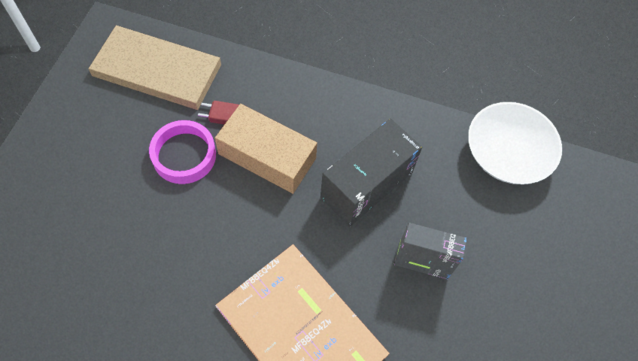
1. i need the depth for the plug near [220, 111]
Options: 23 in | 37 in | 59 in | 96 in
37 in
2. Do you think the bowl near [514, 143] or the book near [296, 316] is closer to the camera?
Options: the bowl | the book
the book
3. The surface at [229, 192] — depth?
Options: 18 in | 69 in | 35 in
35 in
4. Distance from camera to the surface at [283, 193]: does it exceed 60 in?
Options: No | Yes
No
5. What distance is there between the book near [296, 316] and the bowl near [514, 143]?
Options: 17 in | 2 in | 8 in | 4 in
17 in
6. So how far away from us is the surface at [42, 179] in this picture?
Options: 67 in | 35 in | 128 in
35 in
7. Is the camera more than 10 in away from the surface at [323, 322]?
Options: No | Yes
Yes
